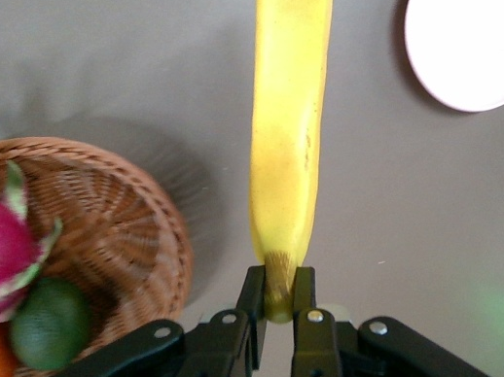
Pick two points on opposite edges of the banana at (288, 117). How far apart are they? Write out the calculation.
Physical size ~ 2.9 cm
Edges: (252, 116), (321, 119)
Size in pixels = sqrt((321 - 252)**2 + (119 - 116)**2) = 69 px
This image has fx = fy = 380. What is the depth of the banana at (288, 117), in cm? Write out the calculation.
Distance from the camera = focal length * physical size / size in pixels = 380 * 2.9 / 69 = 16.0 cm
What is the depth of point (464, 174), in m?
0.495
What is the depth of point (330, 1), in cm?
16.4
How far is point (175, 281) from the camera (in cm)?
36.0
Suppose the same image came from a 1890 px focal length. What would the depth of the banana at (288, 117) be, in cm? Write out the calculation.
Distance from the camera = focal length * physical size / size in pixels = 1890 * 2.9 / 69 = 79.4 cm
